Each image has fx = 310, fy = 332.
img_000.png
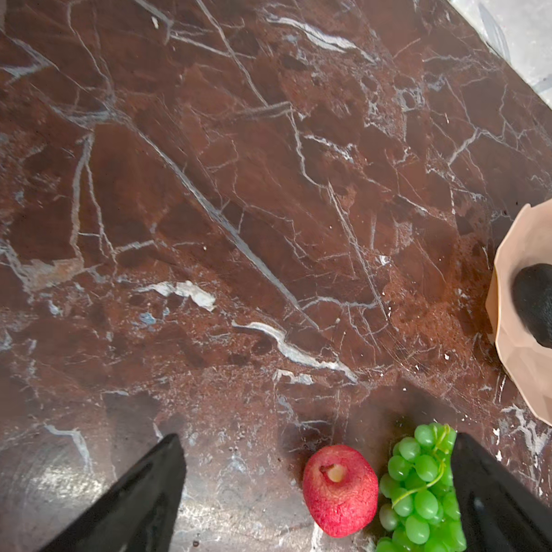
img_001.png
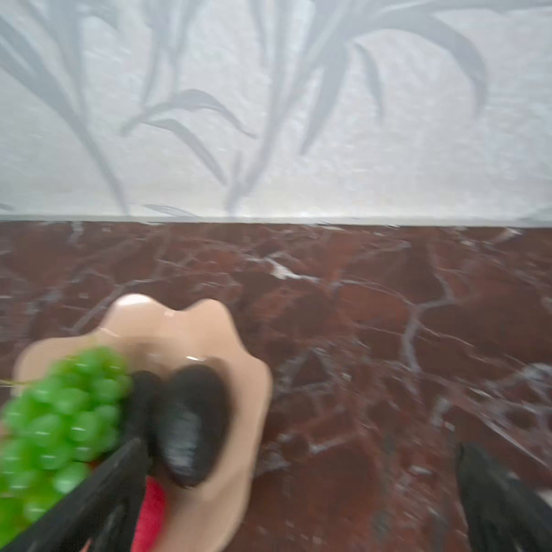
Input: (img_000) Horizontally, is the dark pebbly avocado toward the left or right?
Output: Right
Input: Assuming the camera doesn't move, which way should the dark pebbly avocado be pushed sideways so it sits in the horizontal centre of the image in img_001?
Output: Right
